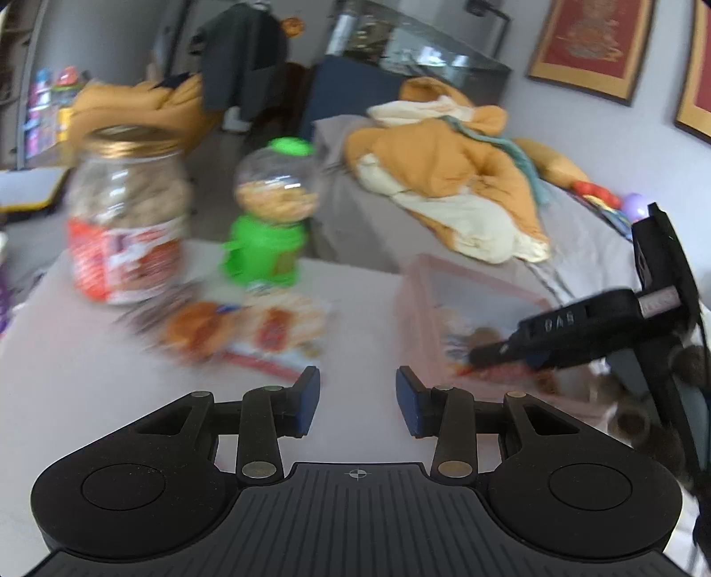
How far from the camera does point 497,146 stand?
1.05 metres

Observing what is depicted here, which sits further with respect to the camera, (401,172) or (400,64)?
(400,64)

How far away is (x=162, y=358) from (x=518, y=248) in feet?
3.15

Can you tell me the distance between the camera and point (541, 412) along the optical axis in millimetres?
77

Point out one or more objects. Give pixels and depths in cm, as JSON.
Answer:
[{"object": "table", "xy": [88, 377], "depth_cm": 17.0}]

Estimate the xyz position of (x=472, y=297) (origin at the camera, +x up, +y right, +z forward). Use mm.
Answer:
(-5, 138, 385)

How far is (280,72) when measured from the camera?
115.9 centimetres

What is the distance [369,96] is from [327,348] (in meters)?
1.37

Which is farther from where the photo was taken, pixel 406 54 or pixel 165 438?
pixel 406 54

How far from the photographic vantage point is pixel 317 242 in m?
1.31

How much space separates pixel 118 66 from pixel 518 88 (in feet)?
12.33

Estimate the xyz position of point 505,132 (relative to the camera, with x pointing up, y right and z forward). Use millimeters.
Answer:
(834, 764, 1462)

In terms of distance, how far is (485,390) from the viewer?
211 mm

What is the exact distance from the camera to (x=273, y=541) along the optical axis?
4.1 centimetres

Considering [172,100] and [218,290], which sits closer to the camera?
[218,290]

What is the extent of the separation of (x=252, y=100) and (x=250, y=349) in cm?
119.6

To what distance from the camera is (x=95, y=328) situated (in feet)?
0.67

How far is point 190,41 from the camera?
3376mm
